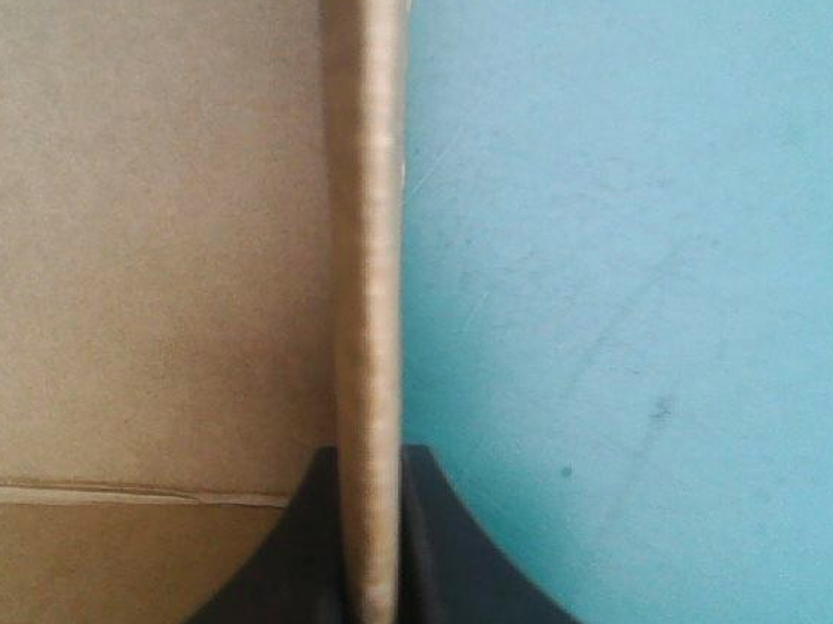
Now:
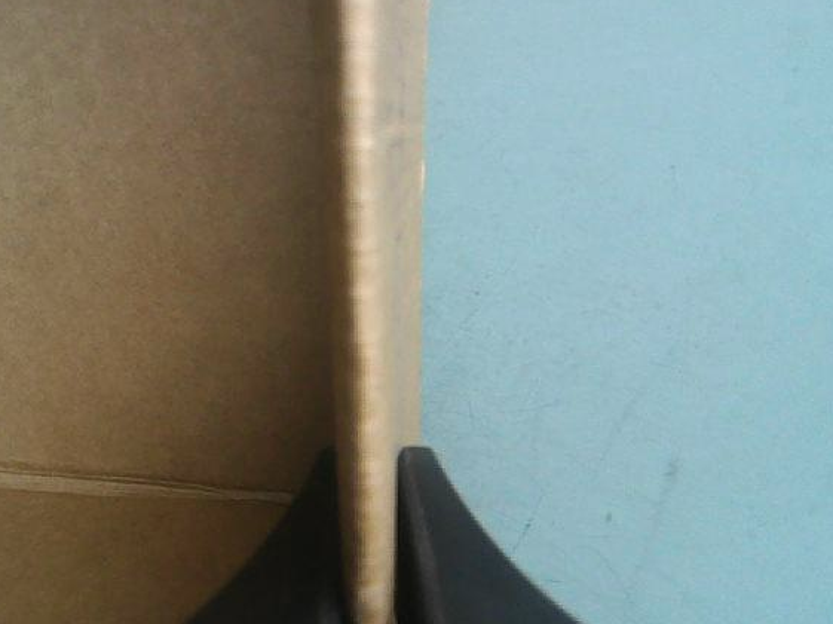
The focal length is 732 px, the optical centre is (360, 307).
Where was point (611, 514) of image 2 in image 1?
[576, 469]
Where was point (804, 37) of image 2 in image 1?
out of view
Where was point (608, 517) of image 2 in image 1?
[571, 472]
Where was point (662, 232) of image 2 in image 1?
[678, 80]
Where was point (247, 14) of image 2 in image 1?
out of view
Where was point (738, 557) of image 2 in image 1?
[751, 525]
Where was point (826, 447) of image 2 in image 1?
out of view
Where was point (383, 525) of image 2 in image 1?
moved
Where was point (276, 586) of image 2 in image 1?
on the gripper
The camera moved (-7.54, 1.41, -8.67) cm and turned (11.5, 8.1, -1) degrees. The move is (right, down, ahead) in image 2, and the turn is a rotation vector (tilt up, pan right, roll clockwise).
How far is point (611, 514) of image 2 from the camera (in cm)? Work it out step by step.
In image 1: (576, 469)
Lens distortion: small
Without the rotation = (576, 469) rotated by (-11.5, -8.1, 1) degrees = (473, 628)
Disparity in x = 473 - 611 = -138 px
Pixels from centre = 473 - 360 = 113 px
Depth = (focal length * move right - pixels from centre * move ahead) / disparity = (732 * (-7.54) - 113 * (-8.67)) / (-138) = (-5519.28 - (-979.71)) / (-138) = -4539.57 / (-138) = 32.9 cm
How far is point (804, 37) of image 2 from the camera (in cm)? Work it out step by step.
In image 1: out of view, so can't triangulate
Estimated depth ~ 38.5 cm
